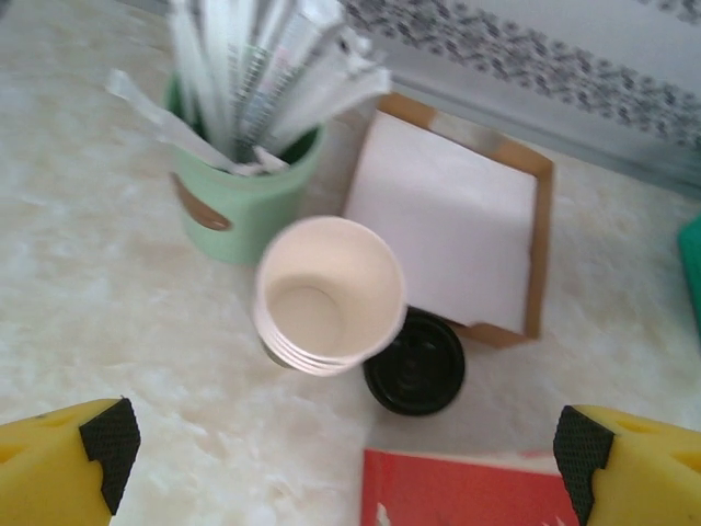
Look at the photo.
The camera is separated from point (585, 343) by 47.3 cm.
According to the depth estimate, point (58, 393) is 33.2 cm from the camera.
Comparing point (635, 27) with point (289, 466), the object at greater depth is point (635, 27).
